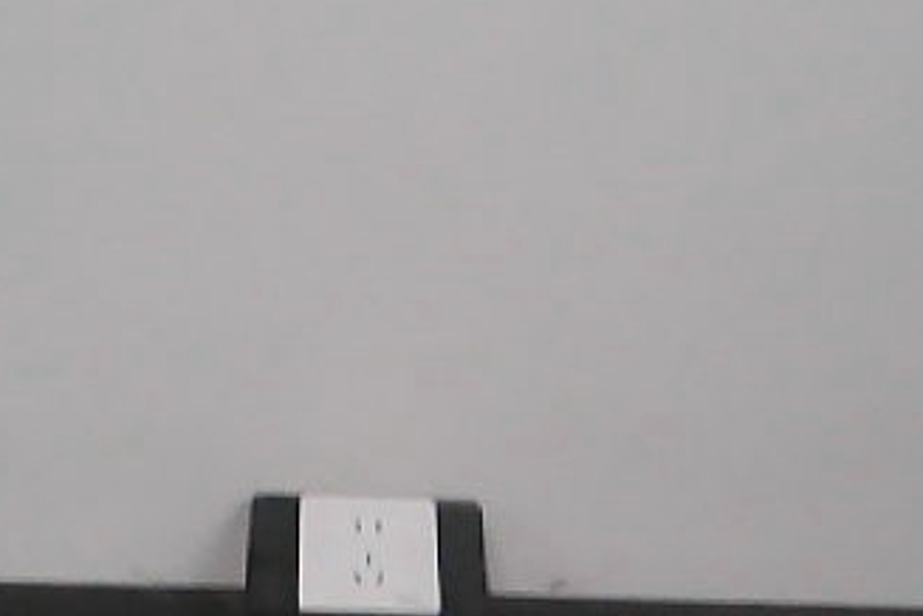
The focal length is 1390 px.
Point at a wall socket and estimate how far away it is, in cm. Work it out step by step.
Position in the image: (365, 549)
Opposite edges: (301, 554), (439, 559)
Size in pixels = √((439 − 301)² + (559 − 554)²) = 138 px
True size ≈ 8.4 cm
Depth = focal length × true size ÷ size in pixels = 1390 × 8.4 ÷ 138 = 84.6 cm
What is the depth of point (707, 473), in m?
0.89
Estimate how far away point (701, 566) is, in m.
0.91
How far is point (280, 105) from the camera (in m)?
0.81
